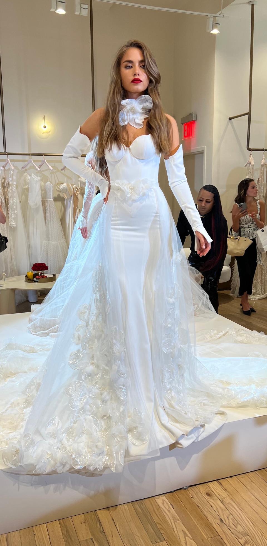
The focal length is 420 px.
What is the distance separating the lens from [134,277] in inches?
70.1

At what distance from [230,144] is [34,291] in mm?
3253

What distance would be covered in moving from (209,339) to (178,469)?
3.80 feet

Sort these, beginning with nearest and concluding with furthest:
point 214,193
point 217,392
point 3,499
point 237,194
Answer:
point 3,499, point 217,392, point 214,193, point 237,194

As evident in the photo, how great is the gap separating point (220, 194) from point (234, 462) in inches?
168

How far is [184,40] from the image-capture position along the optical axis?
19.9 feet

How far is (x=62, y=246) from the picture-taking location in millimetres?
5516

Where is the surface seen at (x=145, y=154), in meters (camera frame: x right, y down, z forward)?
(0.05, -0.50, 1.77)

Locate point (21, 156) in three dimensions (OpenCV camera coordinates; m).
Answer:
(-1.49, -1.55, 5.55)

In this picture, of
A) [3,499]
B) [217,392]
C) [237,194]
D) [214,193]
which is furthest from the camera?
[237,194]

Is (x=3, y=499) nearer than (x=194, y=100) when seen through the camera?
Yes

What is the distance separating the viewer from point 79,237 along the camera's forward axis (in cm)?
331

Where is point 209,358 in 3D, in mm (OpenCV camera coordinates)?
(466, 525, 2562)

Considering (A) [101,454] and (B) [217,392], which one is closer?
(A) [101,454]

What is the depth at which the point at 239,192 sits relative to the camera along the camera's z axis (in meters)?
5.03

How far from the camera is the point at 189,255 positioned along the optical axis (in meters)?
3.79

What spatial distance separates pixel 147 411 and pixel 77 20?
563 cm

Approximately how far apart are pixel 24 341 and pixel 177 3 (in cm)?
557

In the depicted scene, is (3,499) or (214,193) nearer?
(3,499)

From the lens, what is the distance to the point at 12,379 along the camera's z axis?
2.34 metres

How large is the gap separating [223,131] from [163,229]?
426 cm

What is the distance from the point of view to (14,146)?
554 cm

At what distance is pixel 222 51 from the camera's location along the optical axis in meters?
5.40
